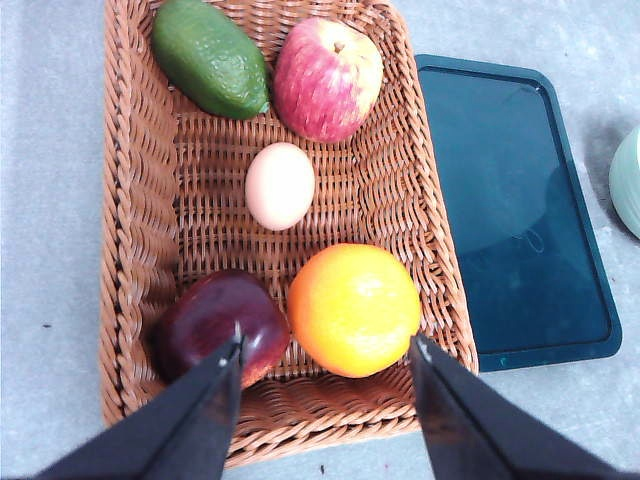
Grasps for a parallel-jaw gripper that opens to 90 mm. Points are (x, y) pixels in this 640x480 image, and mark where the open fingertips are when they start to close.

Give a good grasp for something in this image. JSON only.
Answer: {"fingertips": [[224, 193], [319, 199]]}

